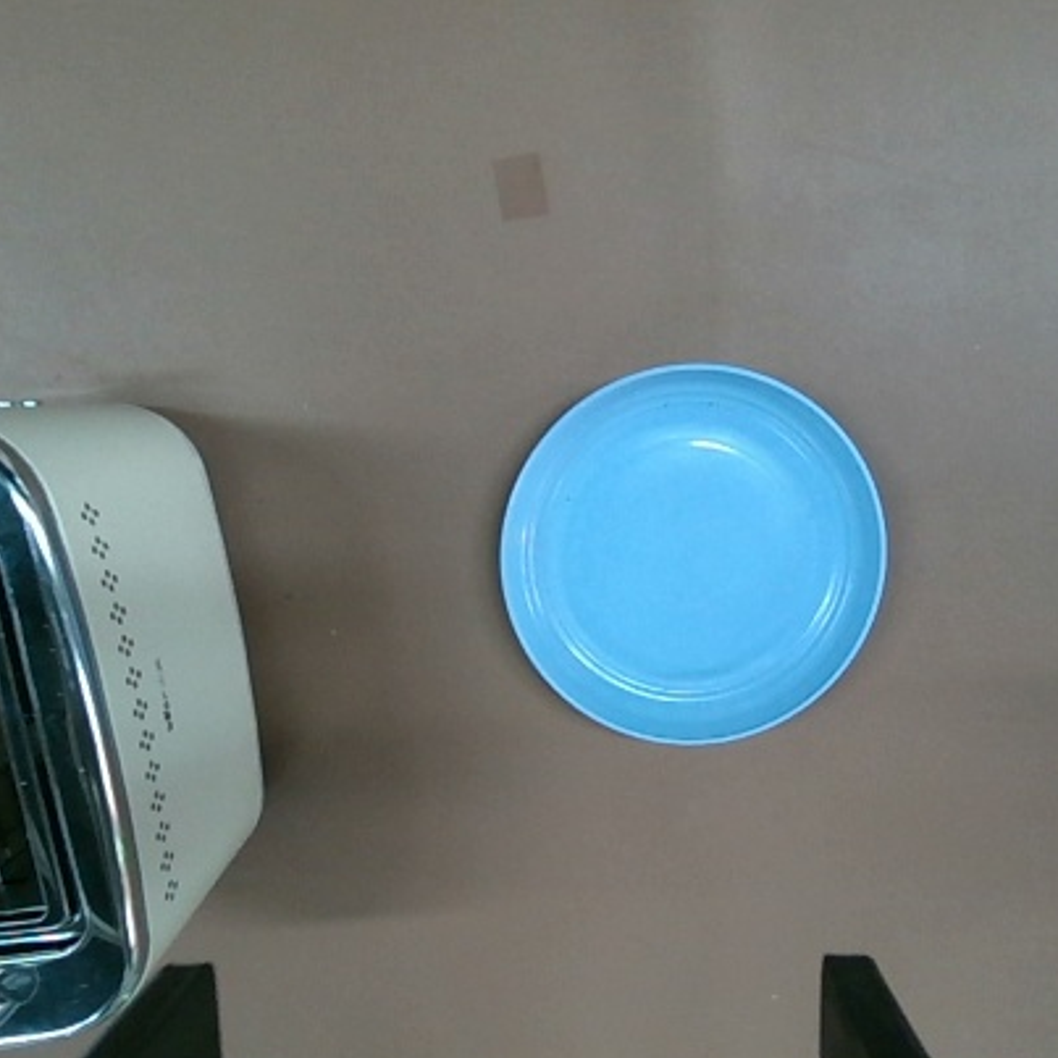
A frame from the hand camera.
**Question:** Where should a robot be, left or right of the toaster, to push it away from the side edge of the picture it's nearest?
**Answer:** left

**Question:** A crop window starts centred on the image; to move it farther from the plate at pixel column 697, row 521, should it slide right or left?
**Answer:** left

